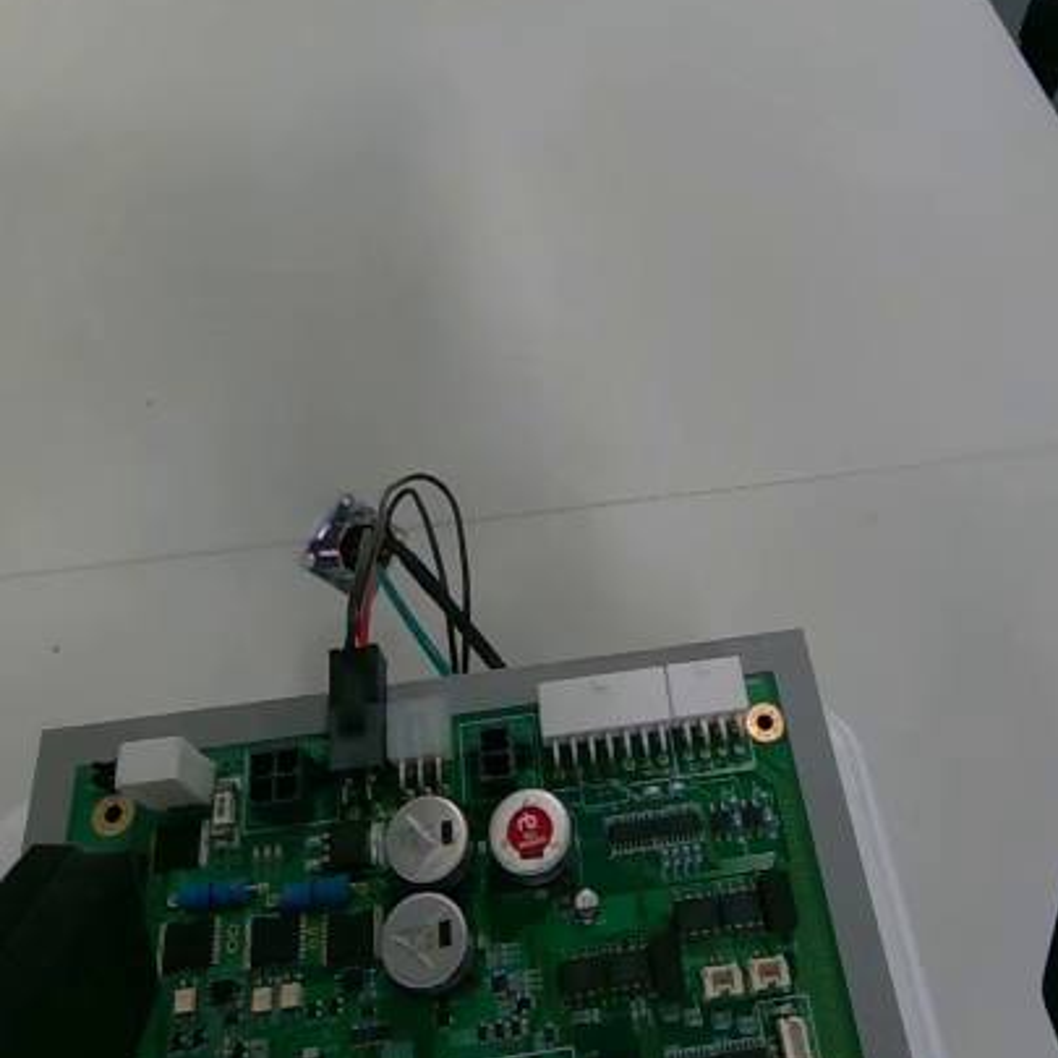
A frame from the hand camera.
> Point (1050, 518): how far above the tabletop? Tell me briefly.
Its height is 0.0 centimeters.
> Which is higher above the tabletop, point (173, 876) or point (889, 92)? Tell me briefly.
Point (173, 876) is higher.
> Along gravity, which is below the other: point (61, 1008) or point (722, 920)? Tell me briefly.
It's point (722, 920).
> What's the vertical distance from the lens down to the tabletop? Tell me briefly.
It's 40.3 centimeters up.
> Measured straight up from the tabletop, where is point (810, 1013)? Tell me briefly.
Its height is 15.0 centimeters.
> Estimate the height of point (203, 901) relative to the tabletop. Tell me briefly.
Its height is 15.3 centimeters.
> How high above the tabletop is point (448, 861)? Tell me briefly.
It's 16.7 centimeters up.
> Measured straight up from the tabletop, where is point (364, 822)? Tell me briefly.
Its height is 15.5 centimeters.
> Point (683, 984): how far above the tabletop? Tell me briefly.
It's 15.2 centimeters up.
